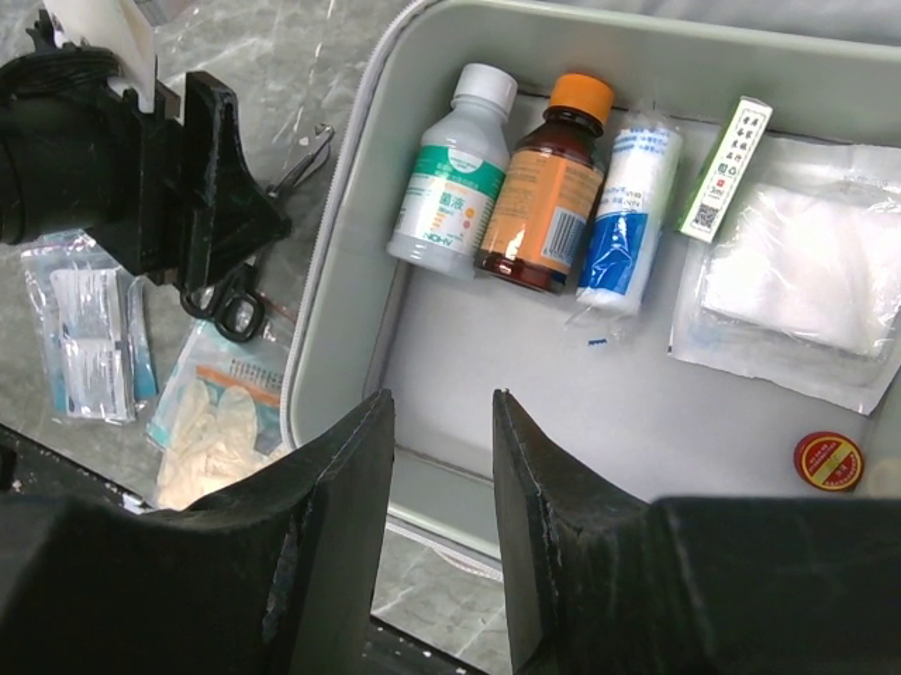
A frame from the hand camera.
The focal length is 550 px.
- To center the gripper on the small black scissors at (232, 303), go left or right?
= left
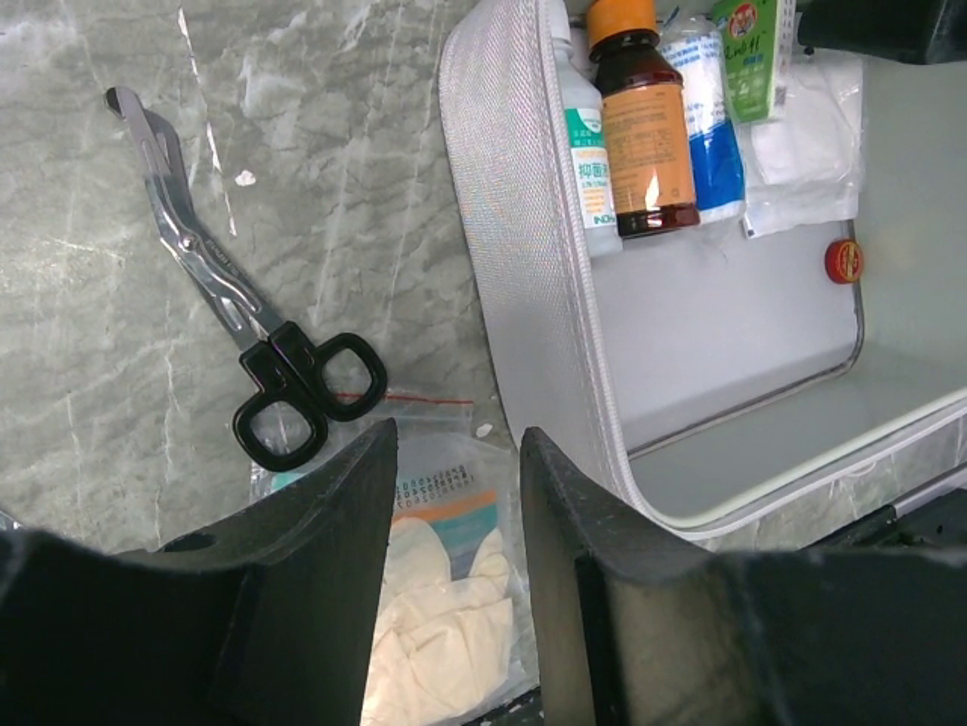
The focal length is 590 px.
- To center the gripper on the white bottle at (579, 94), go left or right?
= right
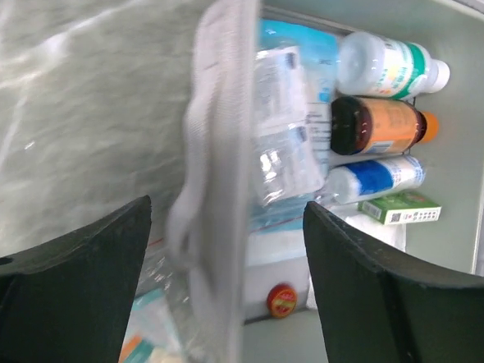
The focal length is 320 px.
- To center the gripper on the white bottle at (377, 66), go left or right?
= right
